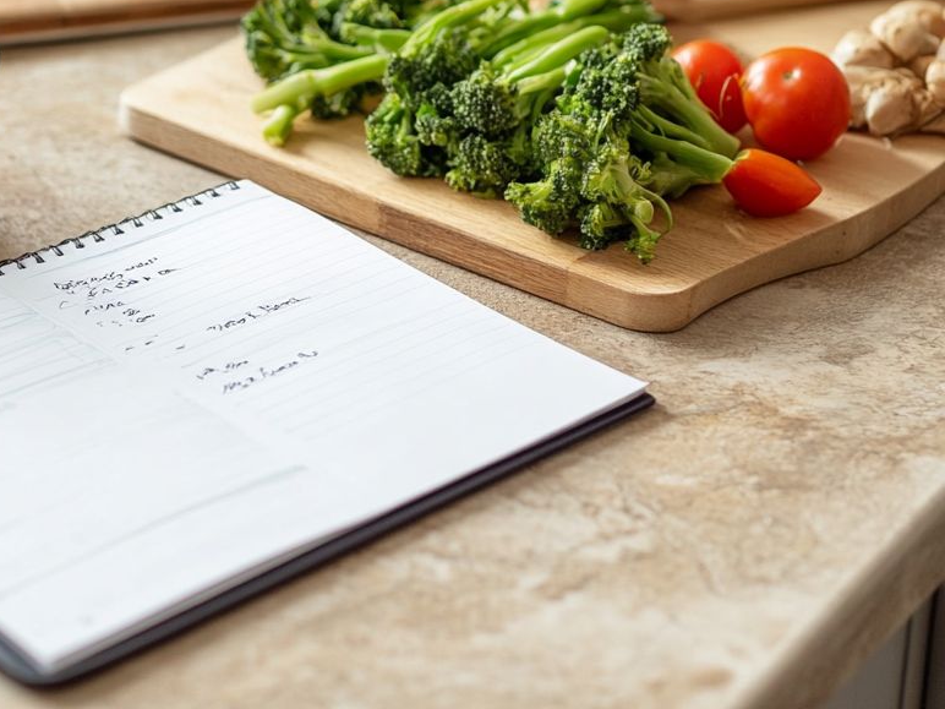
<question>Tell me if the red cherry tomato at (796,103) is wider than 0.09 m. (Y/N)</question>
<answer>N</answer>
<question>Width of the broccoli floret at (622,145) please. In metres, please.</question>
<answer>0.073 m</answer>
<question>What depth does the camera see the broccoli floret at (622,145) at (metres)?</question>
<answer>0.883 m</answer>
